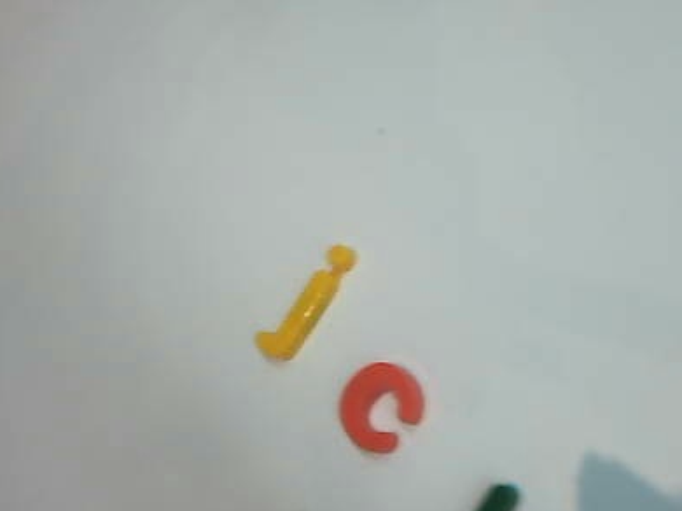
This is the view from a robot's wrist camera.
Distance of the spot at pixel [432, 35] from camera < 40 cm? (yes/no) yes
Tell me the distance between the spot at pixel [84, 417] and the spot at pixel [429, 329]. In centimeters, please. Round it. Digits only. 14
Which has the lower depth value, the spot at pixel [565, 93] or the spot at pixel [84, 417]? spot at pixel [565, 93]
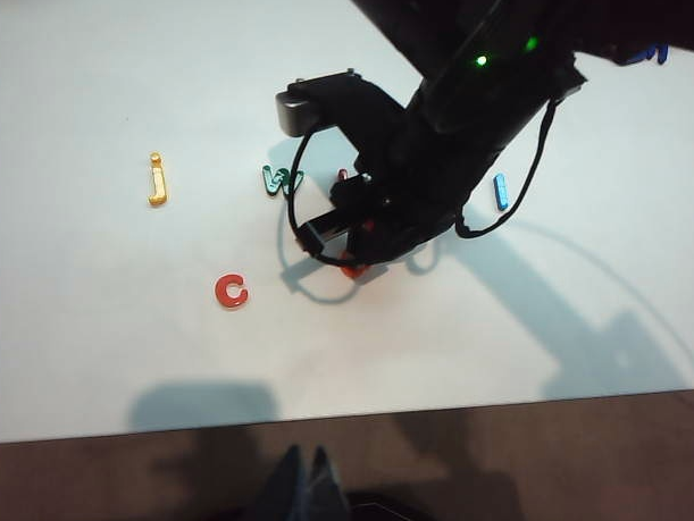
Distance of the spot at pixel [337, 244] from camera < 20 cm? (yes/no) no
Tell me the distance between the spot at pixel [148, 38] and the spot at pixel [228, 409]. In centimeters, please. Round it. Digits only. 32
Which has the lower depth value, the spot at pixel [123, 186] or the spot at pixel [643, 136]? spot at pixel [123, 186]
